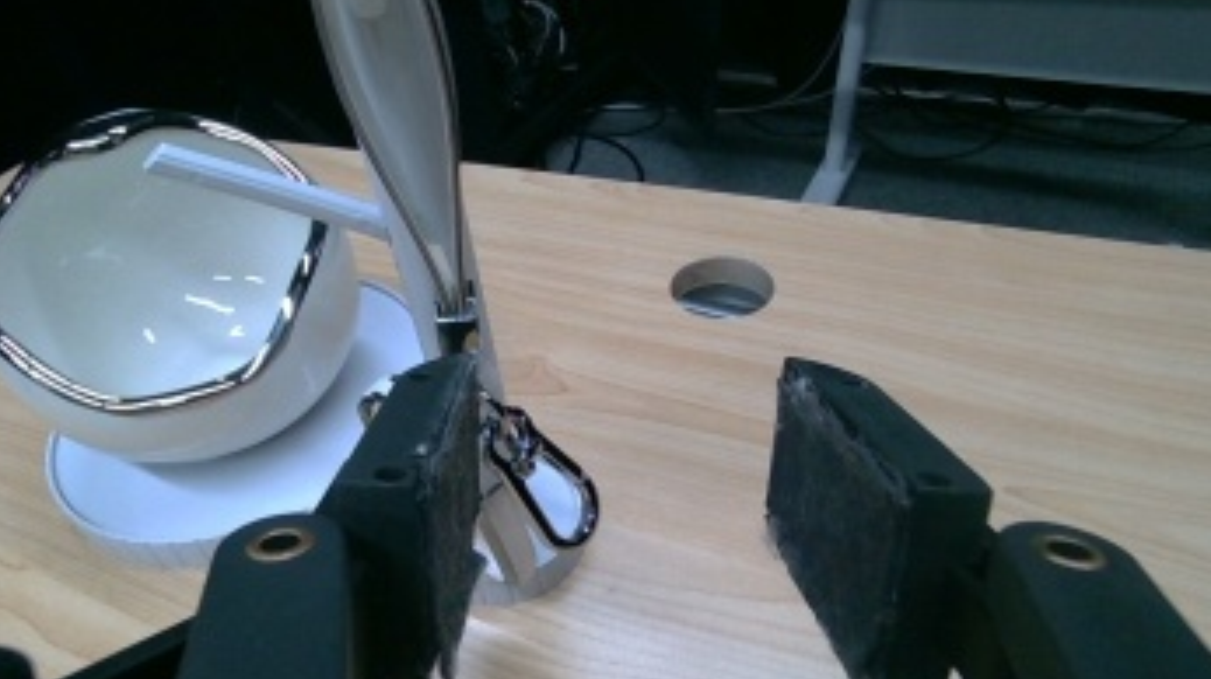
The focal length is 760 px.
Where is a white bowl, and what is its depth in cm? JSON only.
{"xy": [166, 295], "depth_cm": 32.8}
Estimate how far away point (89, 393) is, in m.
0.252
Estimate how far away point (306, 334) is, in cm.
27.1
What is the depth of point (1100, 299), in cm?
33.6
